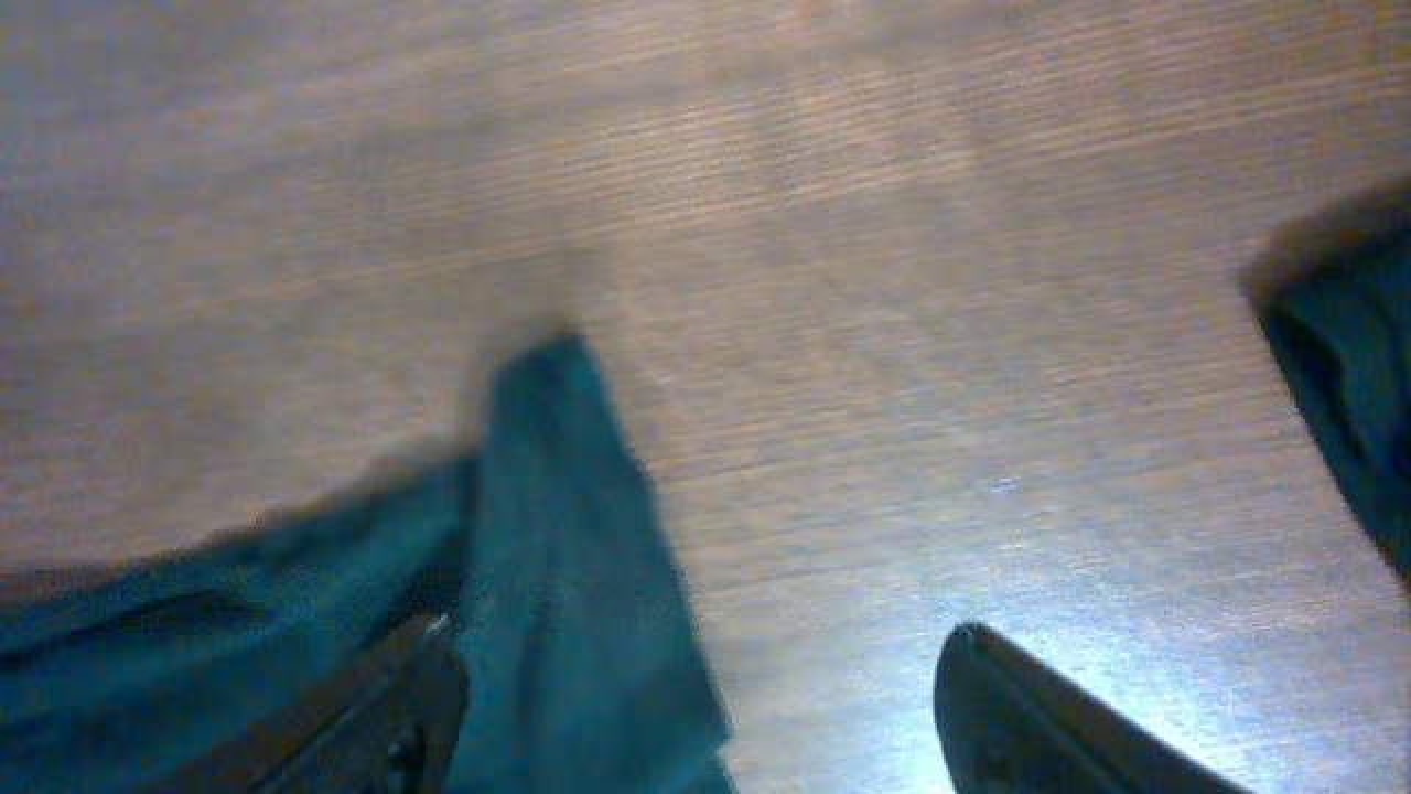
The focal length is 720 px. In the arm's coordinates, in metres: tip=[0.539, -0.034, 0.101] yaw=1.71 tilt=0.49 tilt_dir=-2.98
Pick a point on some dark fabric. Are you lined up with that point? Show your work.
Dark fabric: at (148, 662)
Going straight down, the gripper lands at: (703, 544)
Gap right in the image ≈ -0.156 m
Gap up in the image ≈ -0.035 m
Image right, in the arm's axes = (cos(yaw), sin(yaw)) = (cos(1.71), sin(1.71)) = (-0.139, 0.990)
Image up, in the arm's axes = (-sin(yaw), cos(yaw)) = (-0.990, -0.139)
Move = gap right × image right + gap up × image up = -0.156 × (-0.139, 0.990) + (-0.035) × (-0.990, -0.139) = (0.056, -0.150) m
New position = tip + move = (0.539, -0.034) + (0.056, -0.150) = (0.595, -0.184) m
Length of the move = √(0.056² + (-0.150)²) = 0.160 m
Lined up (within 0.02 m)? 0.160 ≥ 0.02, so no
